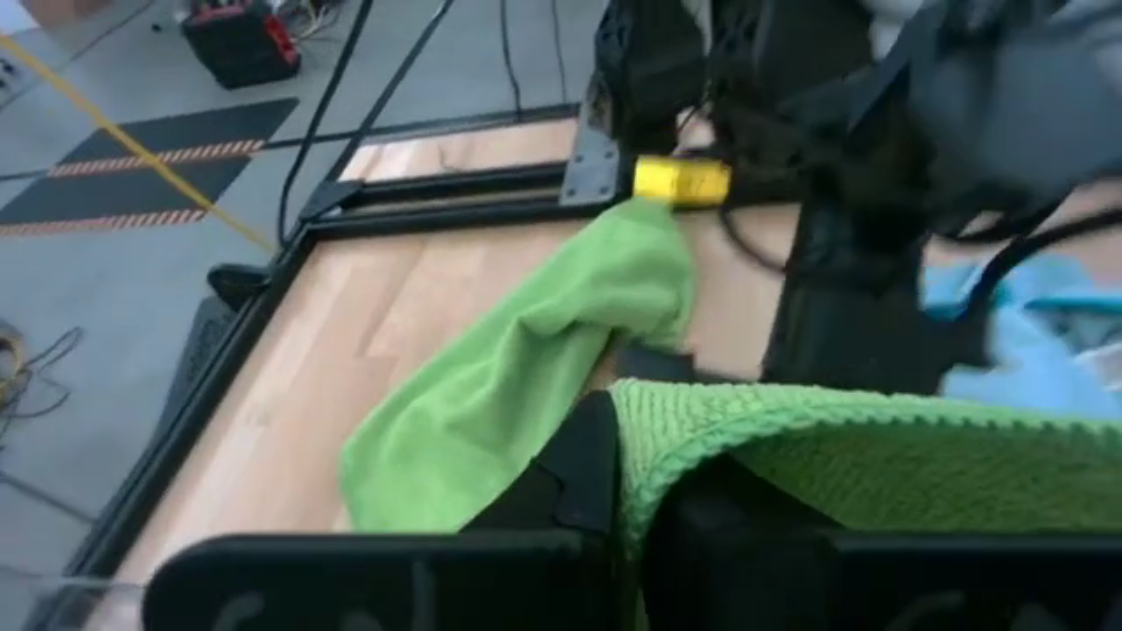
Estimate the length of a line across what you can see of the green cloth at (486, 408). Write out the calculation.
True size ≈ 32.1 cm
Edge pixels: (353, 522), (684, 240)
Apparent size = √((684 - 353)² + (522 - 240)²) = 435 px
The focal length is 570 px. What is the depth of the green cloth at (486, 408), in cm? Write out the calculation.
Distance from the camera = focal length × true size / apparent size = 570 × 32.1 / 435 = 42.1 cm
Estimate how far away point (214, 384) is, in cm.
48.5
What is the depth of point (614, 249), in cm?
43.1
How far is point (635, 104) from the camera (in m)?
0.452
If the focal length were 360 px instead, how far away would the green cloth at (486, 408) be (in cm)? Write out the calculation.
Distance from the camera = focal length × true size / apparent size = 360 × 32.1 / 435 = 26.6 cm
